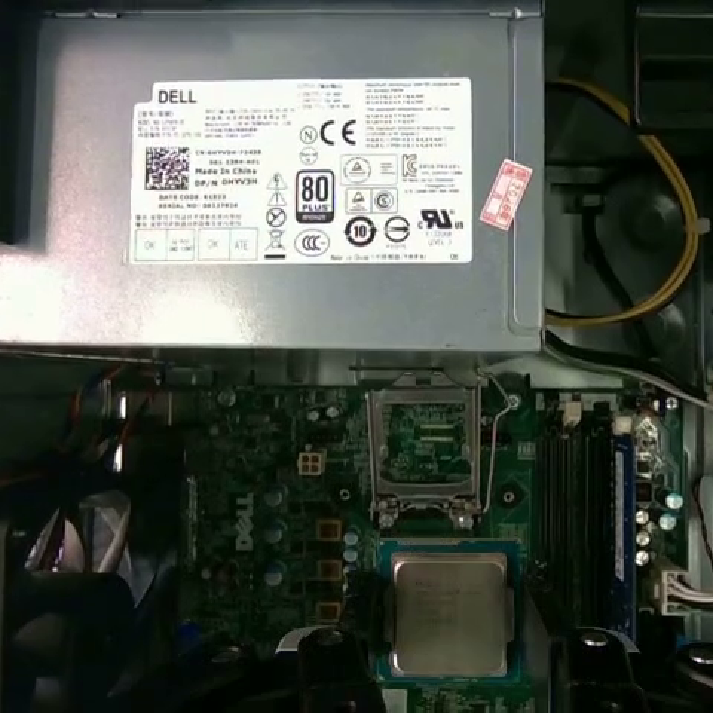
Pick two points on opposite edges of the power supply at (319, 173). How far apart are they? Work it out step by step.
True size: about 11.9 cm
Edges: (19, 168), (541, 177)
Size in pixels = sqrt((541 - 19)^2 + (177 - 168)^2) = 522 px
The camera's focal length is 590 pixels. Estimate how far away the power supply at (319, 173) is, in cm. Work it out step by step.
Distance = focal length * true size / size in pixels = 590 * 11.9 / 522 = 13.5 cm
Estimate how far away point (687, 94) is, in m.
0.138
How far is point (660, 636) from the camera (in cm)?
24.7
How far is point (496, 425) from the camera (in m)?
0.269
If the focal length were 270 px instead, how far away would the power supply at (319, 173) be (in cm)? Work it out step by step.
Distance = focal length * true size / size in pixels = 270 * 11.9 / 522 = 6.2 cm
